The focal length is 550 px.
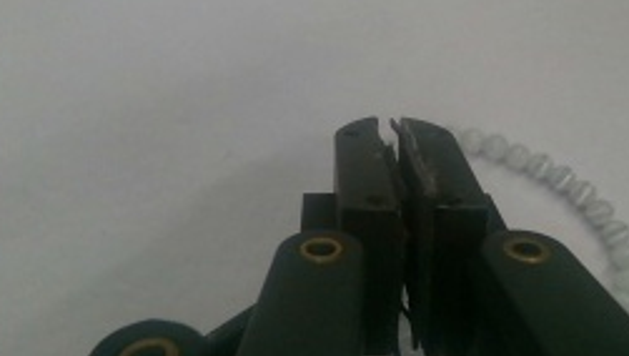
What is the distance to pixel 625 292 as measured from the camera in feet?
0.402

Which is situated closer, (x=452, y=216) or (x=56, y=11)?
(x=452, y=216)

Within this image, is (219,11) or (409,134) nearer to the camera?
(409,134)

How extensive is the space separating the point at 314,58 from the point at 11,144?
77mm

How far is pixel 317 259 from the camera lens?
0.239 ft

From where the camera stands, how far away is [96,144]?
131 mm

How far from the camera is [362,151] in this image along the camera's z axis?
0.312 feet

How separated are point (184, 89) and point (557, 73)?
103mm

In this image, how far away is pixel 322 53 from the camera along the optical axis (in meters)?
0.149

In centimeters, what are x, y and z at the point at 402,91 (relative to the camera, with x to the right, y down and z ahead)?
(2.4, -2.3, 14.4)

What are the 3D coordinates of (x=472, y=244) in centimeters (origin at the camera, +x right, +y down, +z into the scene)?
(2.3, 1.0, 7.8)

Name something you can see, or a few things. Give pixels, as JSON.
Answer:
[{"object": "bead bracelet", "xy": [585, 204]}]

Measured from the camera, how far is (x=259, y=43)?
0.488ft

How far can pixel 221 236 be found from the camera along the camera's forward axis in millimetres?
122

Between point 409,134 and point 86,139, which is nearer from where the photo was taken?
point 409,134

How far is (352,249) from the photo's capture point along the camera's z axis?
0.245ft
